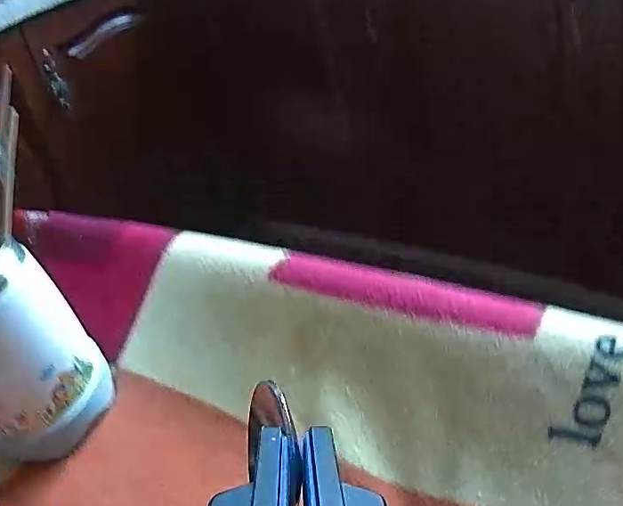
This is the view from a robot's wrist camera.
What's the camera's distance to the spot at [274, 257] (millimeters)? Number only.
344
At what distance from the camera does the spot at [307, 202] appear (millimeters)? Number only.
1283
Is the spot at [616, 292] nearer the camera than the spot at [567, 490], or is it the reverse?
spot at [567, 490]
I want to know how far the spot at [132, 133] is from the camera. Give it in millimeters. Number only.
1082
What distance is the spot at [183, 313] from the camera at (millimeters)? Number only.
359
Find the distance between the spot at [538, 32] and the camera. Give it in millimeters. Number only.
755
